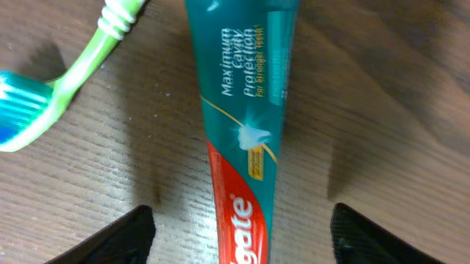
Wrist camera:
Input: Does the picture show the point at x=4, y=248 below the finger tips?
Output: Yep.
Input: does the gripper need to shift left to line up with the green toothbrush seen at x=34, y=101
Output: Yep.
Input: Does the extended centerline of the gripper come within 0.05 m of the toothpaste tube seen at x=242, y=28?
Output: Nope.
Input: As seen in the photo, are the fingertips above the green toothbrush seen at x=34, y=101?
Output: Nope.
